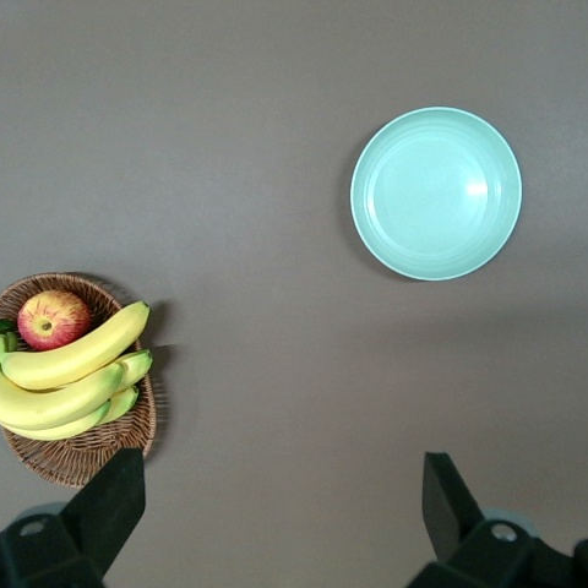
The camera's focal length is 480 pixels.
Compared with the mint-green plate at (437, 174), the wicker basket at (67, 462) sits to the left in the photo.
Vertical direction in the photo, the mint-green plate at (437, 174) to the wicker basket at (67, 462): down.
